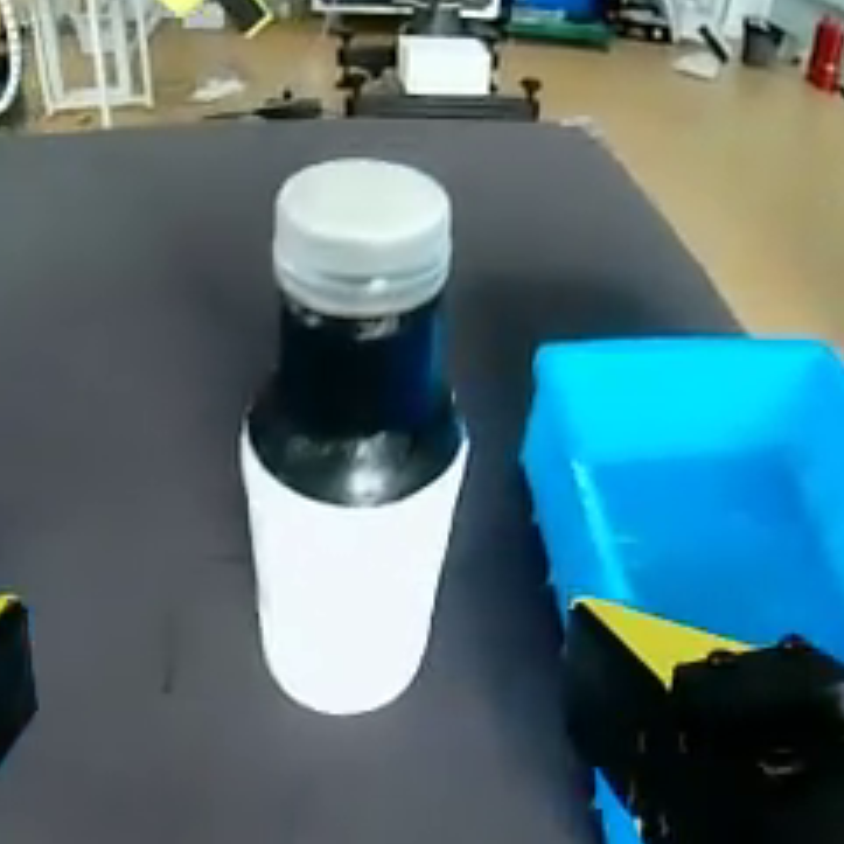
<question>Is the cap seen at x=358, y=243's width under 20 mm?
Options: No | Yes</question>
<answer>No</answer>
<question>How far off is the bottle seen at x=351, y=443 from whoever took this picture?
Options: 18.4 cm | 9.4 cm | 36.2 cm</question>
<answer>18.4 cm</answer>
